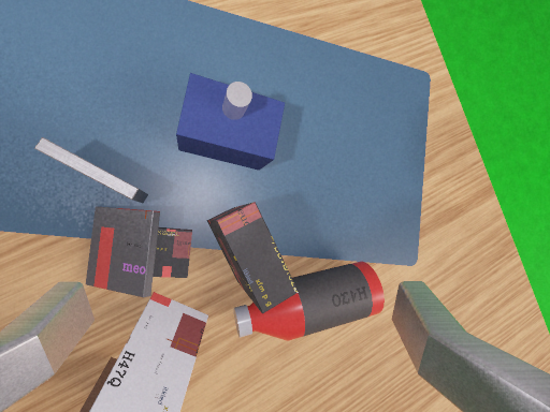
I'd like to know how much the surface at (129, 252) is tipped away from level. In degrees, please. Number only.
38
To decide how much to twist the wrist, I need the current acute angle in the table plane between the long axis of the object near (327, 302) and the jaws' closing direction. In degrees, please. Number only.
10
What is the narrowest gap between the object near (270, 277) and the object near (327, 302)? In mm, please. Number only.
14
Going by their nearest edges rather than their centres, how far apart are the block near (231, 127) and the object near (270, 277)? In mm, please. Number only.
50
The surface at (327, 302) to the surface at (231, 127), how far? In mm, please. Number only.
198
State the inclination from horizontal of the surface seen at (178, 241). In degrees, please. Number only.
0
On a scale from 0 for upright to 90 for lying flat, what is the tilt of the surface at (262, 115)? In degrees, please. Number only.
90
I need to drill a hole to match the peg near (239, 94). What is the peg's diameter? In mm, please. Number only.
22
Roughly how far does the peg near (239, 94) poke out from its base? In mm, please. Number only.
34
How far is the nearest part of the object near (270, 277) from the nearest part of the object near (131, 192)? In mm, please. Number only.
67
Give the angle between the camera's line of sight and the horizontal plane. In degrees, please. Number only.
74
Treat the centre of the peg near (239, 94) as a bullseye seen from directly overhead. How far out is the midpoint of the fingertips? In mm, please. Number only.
132
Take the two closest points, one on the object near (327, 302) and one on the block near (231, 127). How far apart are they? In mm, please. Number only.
126
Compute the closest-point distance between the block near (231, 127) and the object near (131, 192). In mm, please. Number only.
58
